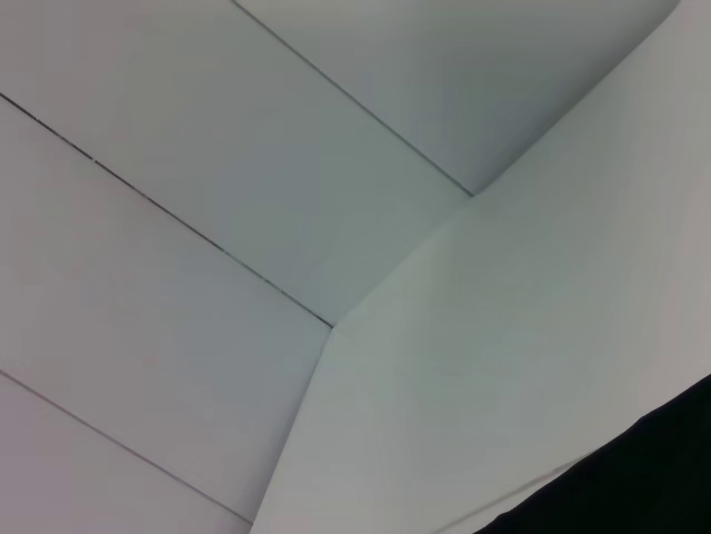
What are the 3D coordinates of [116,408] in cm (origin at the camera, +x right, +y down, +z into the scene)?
(-35.7, 20.3, 98.4)

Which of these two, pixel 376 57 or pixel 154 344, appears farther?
pixel 154 344

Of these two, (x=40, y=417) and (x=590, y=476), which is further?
(x=40, y=417)

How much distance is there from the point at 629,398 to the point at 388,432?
1.161 feet

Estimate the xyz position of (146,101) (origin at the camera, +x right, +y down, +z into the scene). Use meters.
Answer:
(-0.326, -0.252, 1.021)

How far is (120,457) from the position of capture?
95.6 centimetres

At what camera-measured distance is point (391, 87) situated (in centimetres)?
94.3

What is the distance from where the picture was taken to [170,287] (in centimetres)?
110.7

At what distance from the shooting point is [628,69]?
813mm

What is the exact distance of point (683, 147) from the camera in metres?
0.59

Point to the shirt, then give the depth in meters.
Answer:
[644, 480], 0.393 meters

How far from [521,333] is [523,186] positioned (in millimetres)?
296

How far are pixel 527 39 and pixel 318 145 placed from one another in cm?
33.4

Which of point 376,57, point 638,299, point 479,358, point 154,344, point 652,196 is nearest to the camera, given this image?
point 638,299

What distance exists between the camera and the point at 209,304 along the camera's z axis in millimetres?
1135

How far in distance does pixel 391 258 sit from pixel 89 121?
524mm

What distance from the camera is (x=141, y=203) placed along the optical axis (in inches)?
44.78

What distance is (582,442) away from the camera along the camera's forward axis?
1.508ft
